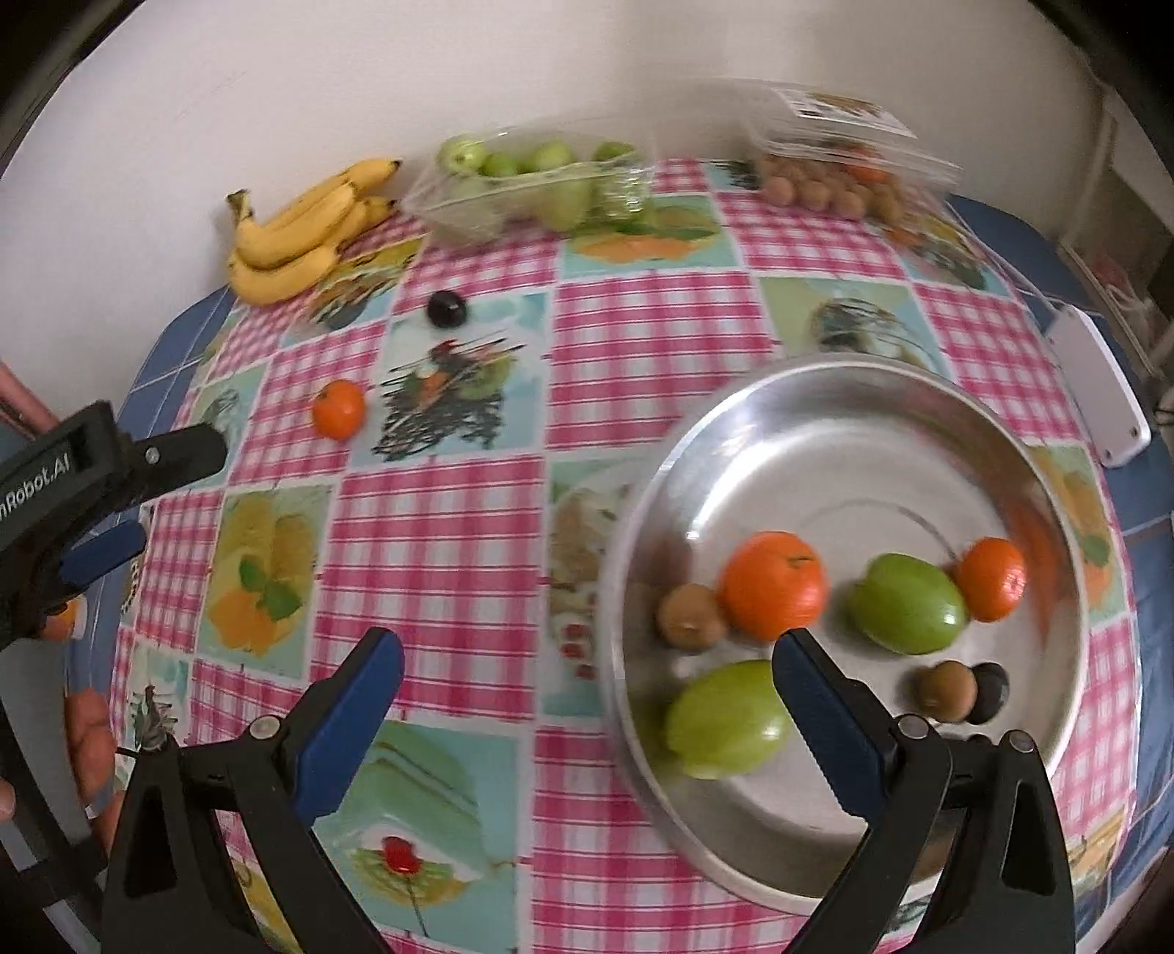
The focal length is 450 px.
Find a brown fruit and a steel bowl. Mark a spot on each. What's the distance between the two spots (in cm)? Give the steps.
Brown fruit: at (690, 621), depth ≈ 15.5 cm
Steel bowl: at (862, 455), depth ≈ 18.6 cm
Offset across the image ≈ 11.6 cm
Depth offset = 18.6 − 15.5 = 3.1 cm
Distance = √(offset across the image² + depth offset²) = √(11.6² + 3.1²) = 12.0 cm
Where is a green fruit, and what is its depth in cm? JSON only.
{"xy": [907, 604], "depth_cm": 13.1}
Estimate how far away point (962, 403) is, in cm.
15.7
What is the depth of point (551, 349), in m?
0.244
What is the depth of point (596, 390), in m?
0.228
